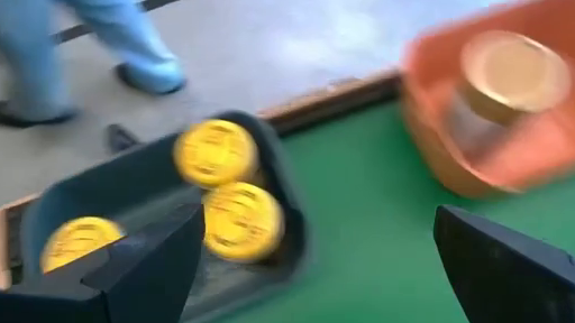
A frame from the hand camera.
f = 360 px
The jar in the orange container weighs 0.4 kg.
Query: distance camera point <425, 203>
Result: around 34 cm
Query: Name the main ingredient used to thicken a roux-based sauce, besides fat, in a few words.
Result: flour
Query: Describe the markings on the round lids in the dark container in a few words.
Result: blurry darker markings on yellow
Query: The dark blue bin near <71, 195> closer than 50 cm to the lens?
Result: yes
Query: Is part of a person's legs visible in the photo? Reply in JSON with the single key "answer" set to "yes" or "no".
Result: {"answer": "yes"}
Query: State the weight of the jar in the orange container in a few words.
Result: 0.4 kg
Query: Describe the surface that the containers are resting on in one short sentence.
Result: They are resting on a green tabletop.
